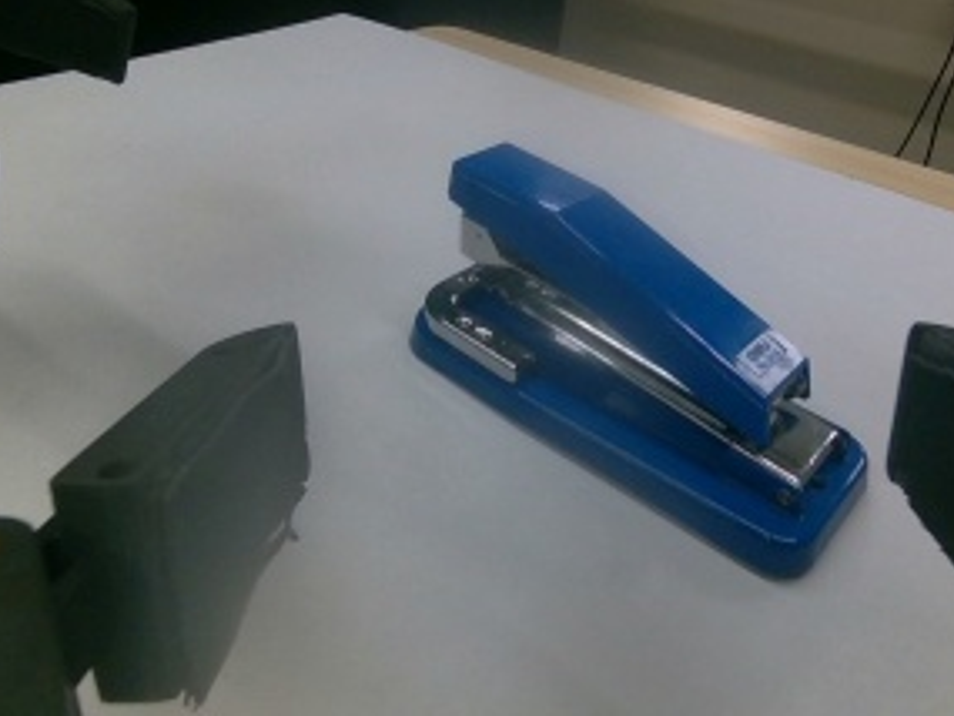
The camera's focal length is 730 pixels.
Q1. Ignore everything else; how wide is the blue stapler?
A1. I'd say 5.9 centimetres.

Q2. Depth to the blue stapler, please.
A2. 20.1 centimetres, roughly.

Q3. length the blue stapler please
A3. I make the blue stapler about 12.9 centimetres.

